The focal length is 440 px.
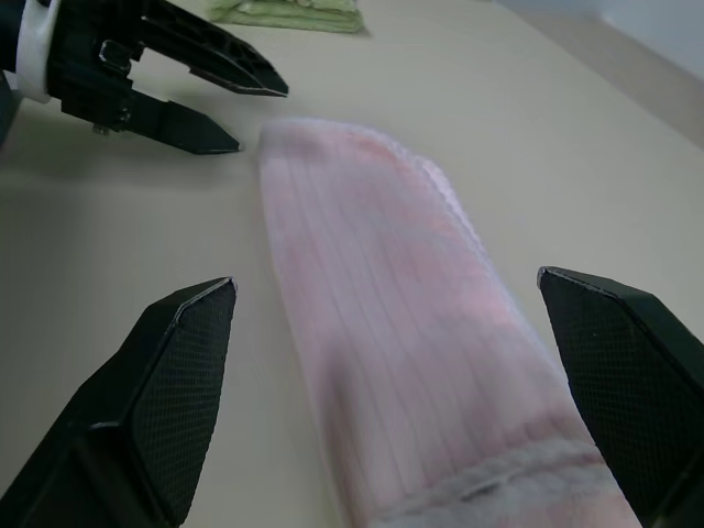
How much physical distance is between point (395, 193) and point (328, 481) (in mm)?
170

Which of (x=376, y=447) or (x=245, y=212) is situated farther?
(x=245, y=212)

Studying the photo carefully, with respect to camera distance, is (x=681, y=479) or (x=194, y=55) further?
(x=194, y=55)

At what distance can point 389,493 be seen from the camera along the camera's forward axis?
0.481ft

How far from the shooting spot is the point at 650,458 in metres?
0.07

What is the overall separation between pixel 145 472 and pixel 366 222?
194 mm

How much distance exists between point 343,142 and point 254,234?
0.342 ft

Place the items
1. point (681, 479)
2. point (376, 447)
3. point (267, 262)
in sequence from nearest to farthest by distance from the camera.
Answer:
point (681, 479) < point (376, 447) < point (267, 262)

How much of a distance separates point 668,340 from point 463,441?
109 mm

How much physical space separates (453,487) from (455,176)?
0.20 m

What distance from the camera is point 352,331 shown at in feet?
0.63

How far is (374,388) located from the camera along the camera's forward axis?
0.565 ft

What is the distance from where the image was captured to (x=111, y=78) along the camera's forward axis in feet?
0.66

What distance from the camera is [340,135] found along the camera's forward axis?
11.75 inches

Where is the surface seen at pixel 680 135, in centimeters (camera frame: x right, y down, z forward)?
(33.9, -13.0, 43.5)

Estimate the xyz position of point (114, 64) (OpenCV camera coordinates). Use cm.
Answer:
(-10.8, -9.3, 20.0)

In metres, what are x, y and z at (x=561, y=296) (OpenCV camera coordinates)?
(0.046, 0.007, 0.093)

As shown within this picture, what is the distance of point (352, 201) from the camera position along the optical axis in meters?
0.25

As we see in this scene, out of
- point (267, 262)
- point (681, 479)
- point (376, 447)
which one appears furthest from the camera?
point (267, 262)

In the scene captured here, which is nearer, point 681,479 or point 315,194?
point 681,479

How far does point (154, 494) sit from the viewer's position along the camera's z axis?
6.1 cm

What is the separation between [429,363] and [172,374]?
0.437 ft

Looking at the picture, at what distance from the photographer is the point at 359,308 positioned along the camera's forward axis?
0.657ft
